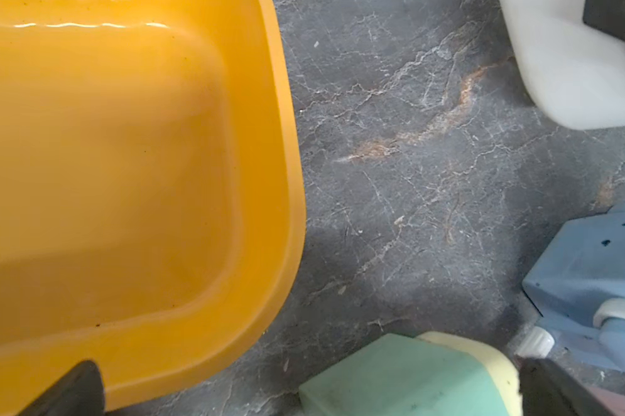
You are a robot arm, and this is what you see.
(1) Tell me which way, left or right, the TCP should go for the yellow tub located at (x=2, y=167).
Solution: The side of the gripper that the yellow tub is on is the left.
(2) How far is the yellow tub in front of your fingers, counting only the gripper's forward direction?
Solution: The axial distance from the jaws to the yellow tub is 9.4 centimeters.
